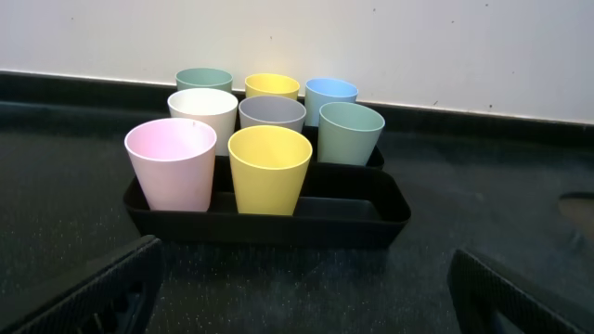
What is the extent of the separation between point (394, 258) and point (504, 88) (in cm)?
41.4

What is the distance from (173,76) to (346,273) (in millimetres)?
398

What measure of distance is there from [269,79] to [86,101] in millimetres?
290

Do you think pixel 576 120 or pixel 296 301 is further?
pixel 576 120

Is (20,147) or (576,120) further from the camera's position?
(576,120)

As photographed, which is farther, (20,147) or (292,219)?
(20,147)

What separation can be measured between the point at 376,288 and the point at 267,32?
14.93 inches

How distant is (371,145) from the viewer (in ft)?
1.138

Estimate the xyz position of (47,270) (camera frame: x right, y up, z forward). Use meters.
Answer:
(-0.199, -0.084, 0.242)

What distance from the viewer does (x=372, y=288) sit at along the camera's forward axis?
268 mm

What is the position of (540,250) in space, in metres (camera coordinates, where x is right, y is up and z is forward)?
(0.281, -0.094, 0.336)

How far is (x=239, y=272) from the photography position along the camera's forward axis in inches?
10.42

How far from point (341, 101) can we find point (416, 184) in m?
0.155

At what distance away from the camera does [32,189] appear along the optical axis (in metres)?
0.315

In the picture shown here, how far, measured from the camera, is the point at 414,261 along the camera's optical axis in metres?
0.301

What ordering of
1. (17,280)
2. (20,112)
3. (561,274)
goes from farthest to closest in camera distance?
(20,112), (561,274), (17,280)

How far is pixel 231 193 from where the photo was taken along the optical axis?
0.344 m

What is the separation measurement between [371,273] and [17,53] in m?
0.578

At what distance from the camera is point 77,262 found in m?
0.251

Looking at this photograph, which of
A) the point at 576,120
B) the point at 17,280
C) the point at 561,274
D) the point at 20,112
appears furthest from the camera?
the point at 576,120

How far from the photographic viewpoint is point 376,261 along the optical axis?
0.967 ft

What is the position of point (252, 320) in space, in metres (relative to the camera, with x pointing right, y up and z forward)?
(-0.030, -0.118, 0.230)

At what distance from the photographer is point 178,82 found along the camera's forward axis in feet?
1.260
